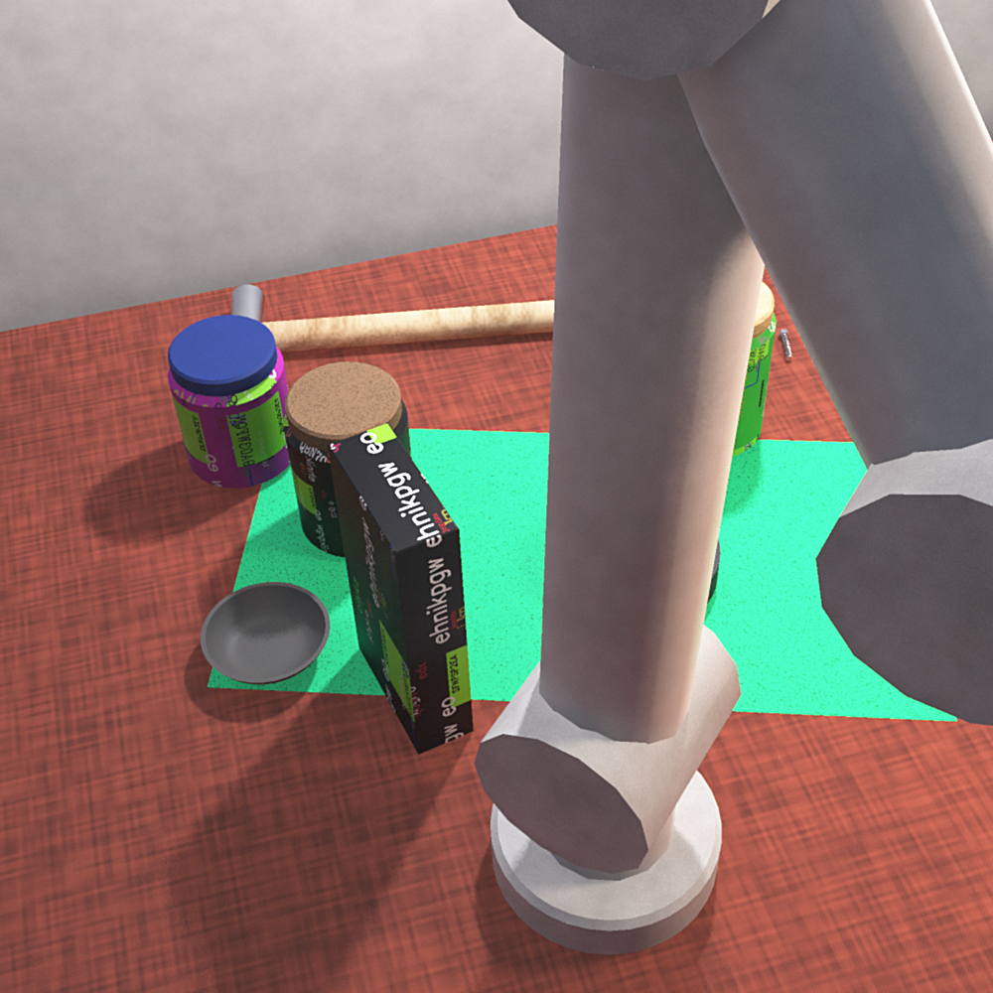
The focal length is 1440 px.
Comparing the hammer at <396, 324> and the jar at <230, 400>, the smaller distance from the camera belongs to the jar.
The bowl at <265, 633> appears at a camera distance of 95.0 cm.
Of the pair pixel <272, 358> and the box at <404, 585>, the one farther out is pixel <272, 358>.
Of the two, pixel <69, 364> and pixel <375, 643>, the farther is pixel <69, 364>.
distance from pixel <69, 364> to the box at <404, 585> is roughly 50.7 cm
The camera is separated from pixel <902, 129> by 40.6 cm.
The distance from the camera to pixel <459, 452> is 107.1 cm.
